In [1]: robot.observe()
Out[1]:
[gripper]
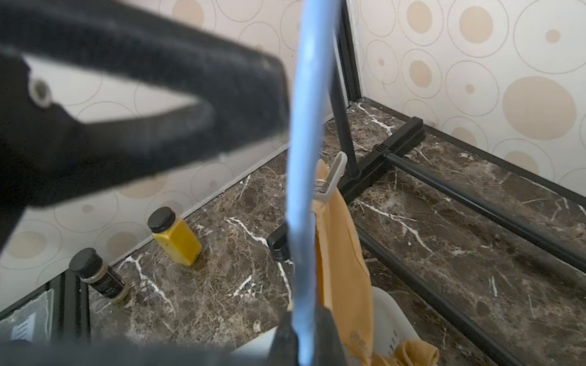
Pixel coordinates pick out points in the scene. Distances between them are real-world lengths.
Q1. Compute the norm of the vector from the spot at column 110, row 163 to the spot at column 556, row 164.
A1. The distance is about 63.1 cm.

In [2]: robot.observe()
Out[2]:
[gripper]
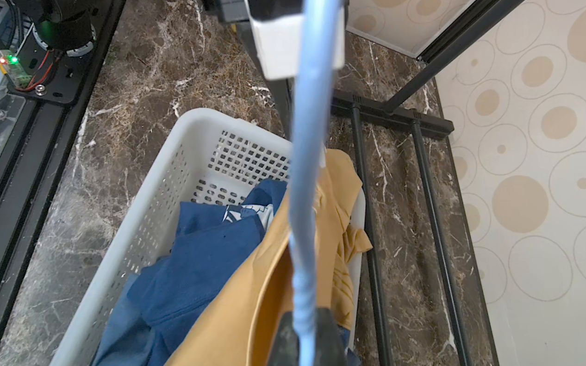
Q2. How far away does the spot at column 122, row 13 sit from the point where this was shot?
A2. Approximately 48.9 cm.

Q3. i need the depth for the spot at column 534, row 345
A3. It's 55.4 cm away.

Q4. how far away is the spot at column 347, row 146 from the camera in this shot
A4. Looks like 59.1 cm.

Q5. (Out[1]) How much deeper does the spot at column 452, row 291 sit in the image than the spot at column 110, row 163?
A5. My estimate is 34.8 cm.

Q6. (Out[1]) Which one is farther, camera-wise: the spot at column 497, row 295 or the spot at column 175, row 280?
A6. the spot at column 175, row 280

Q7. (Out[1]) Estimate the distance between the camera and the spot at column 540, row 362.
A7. Somewhere near 35.2 cm.

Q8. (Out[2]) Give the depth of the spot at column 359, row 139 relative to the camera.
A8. Close to 56.6 cm.

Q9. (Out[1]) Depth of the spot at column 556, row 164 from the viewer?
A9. The spot at column 556, row 164 sits about 49.0 cm away.

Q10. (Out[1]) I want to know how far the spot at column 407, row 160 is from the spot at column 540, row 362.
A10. Best guess: 34.2 cm.

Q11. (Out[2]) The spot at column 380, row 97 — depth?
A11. 67.7 cm or so.

